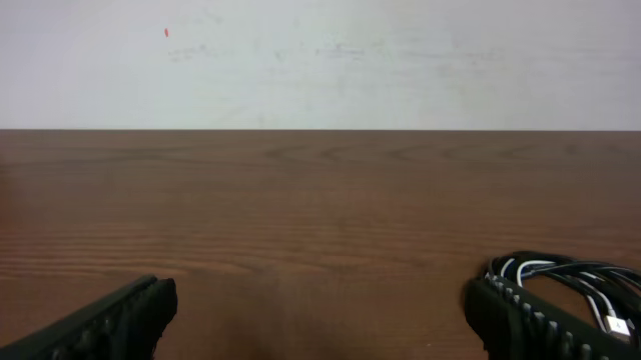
viewer distance to the spot at 357,18 (metres)	0.53
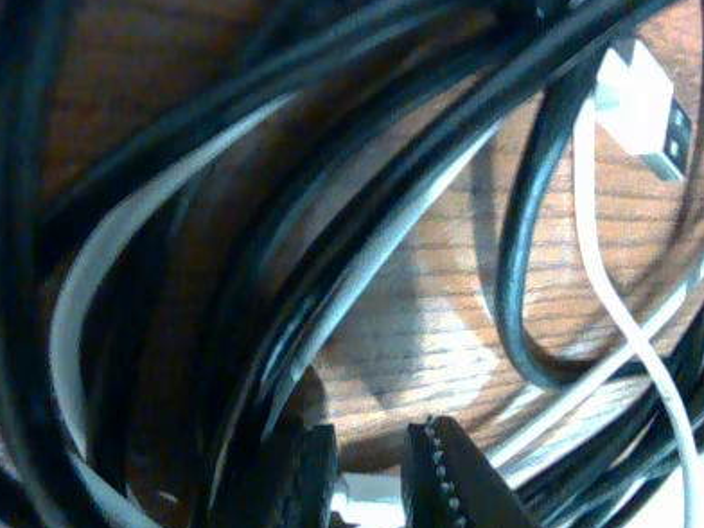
viewer distance to the spot at 331,94 (metres)	0.08
